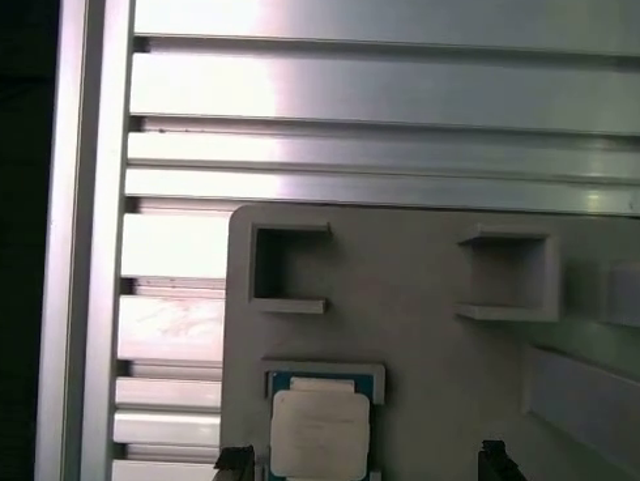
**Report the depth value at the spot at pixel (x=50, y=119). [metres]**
Its depth is about 1.104 m.

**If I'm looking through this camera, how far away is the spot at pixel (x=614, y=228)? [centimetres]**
Roughly 24.4 cm from the viewpoint.

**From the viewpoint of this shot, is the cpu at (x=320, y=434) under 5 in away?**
no

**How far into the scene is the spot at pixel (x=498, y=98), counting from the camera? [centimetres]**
25.4 cm or so.

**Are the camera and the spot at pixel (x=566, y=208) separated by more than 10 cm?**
yes

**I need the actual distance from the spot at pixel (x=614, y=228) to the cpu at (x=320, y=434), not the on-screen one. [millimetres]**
Approximately 169 mm.

